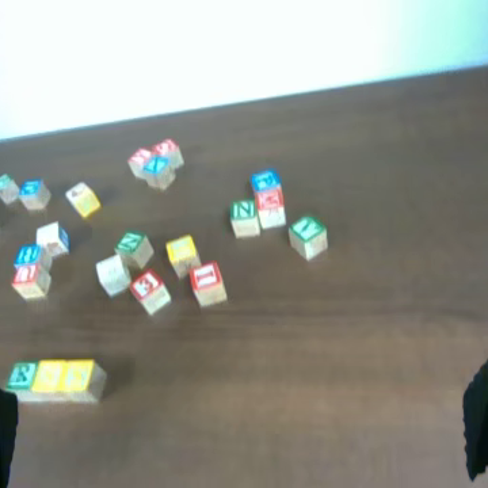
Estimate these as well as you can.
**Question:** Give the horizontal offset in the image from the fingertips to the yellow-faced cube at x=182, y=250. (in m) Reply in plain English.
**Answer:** The lateral move that lines the hand up with the yellow-faced cube at x=182, y=250 is 0.043 m to the left.

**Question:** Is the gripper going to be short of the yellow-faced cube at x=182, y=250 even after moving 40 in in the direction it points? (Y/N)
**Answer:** N

